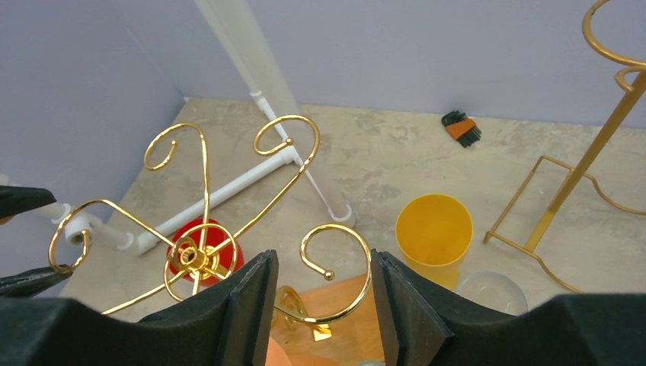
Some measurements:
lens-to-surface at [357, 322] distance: 18.3 in.
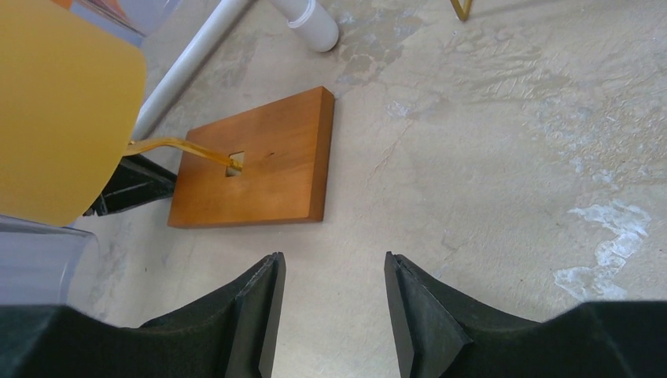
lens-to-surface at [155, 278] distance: 16.2 in.
